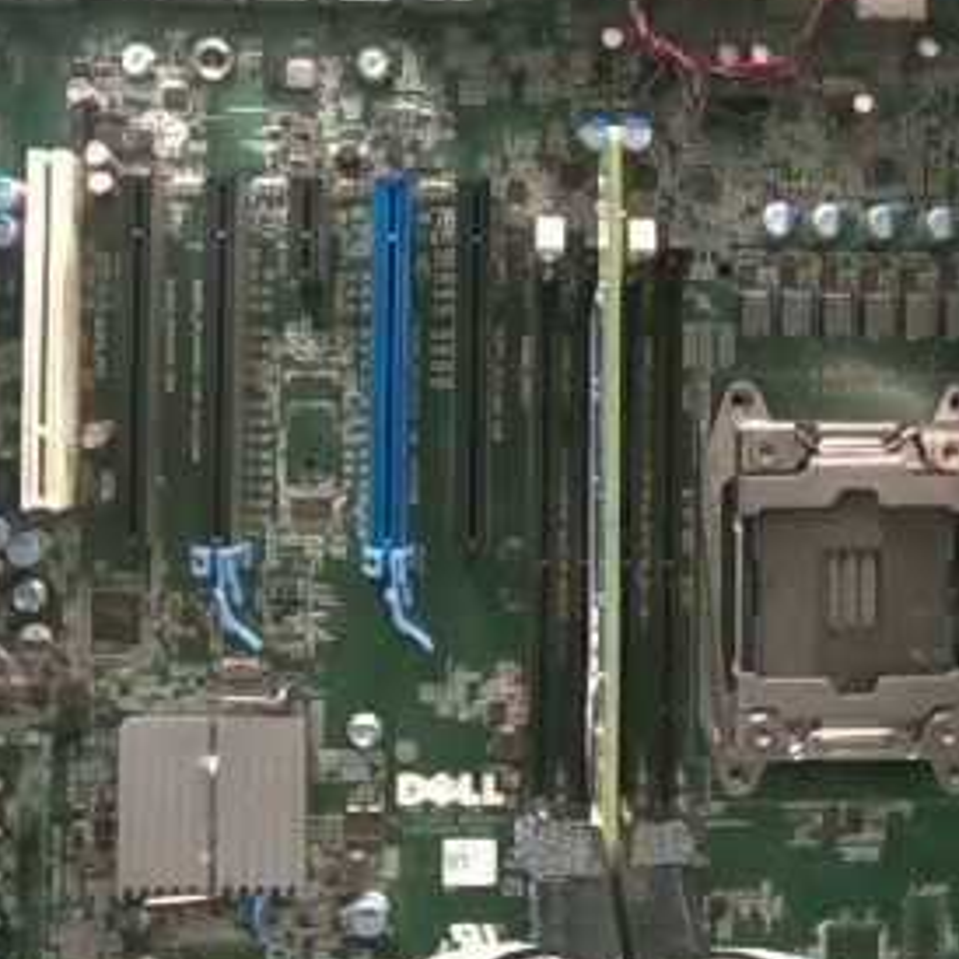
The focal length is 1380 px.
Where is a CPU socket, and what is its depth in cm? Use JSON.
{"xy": [859, 642], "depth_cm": 34.3}
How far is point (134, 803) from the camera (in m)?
0.328
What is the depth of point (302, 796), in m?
0.334
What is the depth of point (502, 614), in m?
0.342
